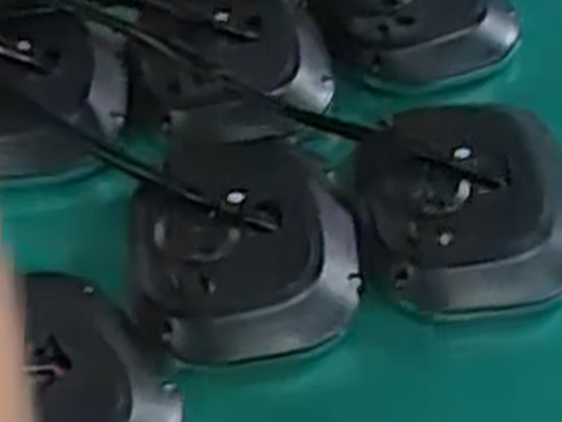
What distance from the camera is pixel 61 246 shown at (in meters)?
0.634

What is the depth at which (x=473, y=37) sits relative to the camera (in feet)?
2.306

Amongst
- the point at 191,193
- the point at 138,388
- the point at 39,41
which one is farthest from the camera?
the point at 39,41

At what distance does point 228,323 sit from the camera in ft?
1.893

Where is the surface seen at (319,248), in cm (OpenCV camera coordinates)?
(1.9, 1.9, 59.9)

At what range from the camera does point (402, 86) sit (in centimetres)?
70.5

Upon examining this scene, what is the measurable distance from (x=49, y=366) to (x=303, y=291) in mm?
125

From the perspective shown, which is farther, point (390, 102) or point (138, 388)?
point (390, 102)

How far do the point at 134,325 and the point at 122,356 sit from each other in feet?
0.054

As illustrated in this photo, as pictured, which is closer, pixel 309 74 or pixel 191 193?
pixel 191 193

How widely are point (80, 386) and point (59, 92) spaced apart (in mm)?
192

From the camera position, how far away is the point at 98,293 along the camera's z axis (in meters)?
0.597

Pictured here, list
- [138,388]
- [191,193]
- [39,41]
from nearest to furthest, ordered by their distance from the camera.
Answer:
[138,388] → [191,193] → [39,41]

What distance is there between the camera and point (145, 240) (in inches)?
24.35

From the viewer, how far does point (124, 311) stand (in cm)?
59.0

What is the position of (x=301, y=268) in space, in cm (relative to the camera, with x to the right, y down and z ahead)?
(1.0, 2.8, 59.0)

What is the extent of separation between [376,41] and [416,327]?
18.7 centimetres

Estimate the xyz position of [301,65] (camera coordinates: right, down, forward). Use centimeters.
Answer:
(1.2, -8.5, 69.3)

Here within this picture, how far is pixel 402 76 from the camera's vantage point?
2.300 feet

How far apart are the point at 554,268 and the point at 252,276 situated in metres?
0.154

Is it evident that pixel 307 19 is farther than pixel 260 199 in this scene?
Yes

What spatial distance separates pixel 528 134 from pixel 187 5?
22.2 centimetres

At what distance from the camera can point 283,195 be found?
2.044 ft
